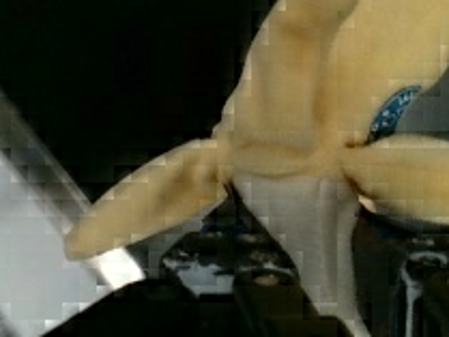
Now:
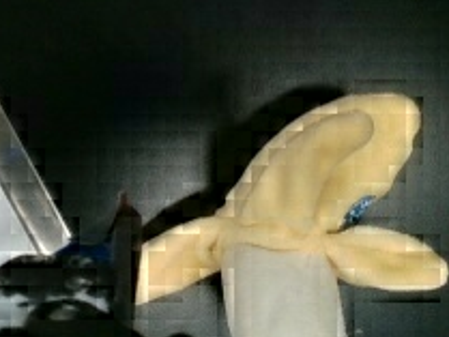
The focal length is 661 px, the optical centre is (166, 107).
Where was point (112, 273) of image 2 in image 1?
on the gripper
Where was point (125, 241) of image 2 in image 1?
on the gripper
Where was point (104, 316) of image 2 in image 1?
on the gripper
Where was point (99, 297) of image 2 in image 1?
on the gripper
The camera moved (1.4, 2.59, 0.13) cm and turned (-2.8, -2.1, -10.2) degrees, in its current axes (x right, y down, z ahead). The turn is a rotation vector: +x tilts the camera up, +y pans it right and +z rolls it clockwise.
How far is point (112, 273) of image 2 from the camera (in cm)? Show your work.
Match in image 1: it moves with the camera, so can't triangulate
Estimated depth ≈ 11.9 cm
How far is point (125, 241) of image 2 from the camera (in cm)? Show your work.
Match in image 1: it moves with the camera, so can't triangulate
Estimated depth ≈ 13.3 cm
